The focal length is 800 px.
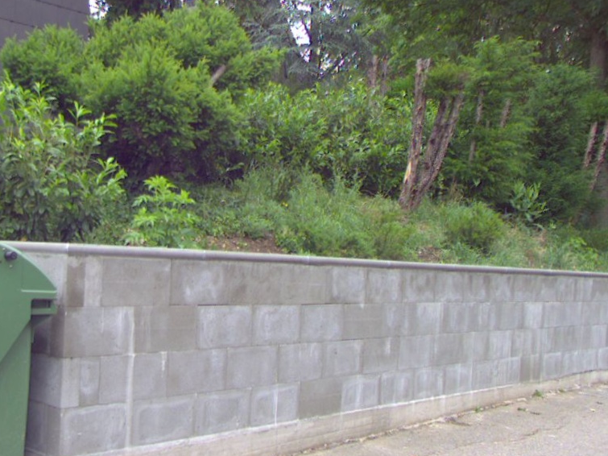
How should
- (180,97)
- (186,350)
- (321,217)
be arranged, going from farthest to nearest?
1. (321,217)
2. (180,97)
3. (186,350)

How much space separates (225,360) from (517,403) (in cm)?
388

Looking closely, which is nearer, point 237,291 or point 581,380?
point 237,291

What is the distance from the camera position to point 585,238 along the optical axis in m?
15.9

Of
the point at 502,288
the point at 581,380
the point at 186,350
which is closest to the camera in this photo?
the point at 186,350

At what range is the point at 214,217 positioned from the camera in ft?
25.7

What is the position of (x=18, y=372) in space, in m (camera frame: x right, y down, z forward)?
(-1.34, 0.66, 3.60)

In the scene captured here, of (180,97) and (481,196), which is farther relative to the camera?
(481,196)

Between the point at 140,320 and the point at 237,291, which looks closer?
the point at 140,320

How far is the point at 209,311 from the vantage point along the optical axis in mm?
4727

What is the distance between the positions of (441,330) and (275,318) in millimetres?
2138

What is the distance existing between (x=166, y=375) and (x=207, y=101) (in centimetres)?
352

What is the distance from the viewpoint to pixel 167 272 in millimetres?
4432

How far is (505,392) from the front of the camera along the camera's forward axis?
7.87 m

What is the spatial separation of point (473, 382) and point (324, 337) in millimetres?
2256

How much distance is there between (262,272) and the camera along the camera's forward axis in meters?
5.08

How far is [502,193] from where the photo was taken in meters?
13.9

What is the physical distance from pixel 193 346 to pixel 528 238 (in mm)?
9028

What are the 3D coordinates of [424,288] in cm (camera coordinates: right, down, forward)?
(92, 47, 668)

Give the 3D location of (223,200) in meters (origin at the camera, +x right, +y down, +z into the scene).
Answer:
(-0.86, -0.28, 8.52)

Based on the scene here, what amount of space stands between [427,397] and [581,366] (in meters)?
3.22

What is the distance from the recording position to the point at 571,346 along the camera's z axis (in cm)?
908

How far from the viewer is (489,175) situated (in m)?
13.6
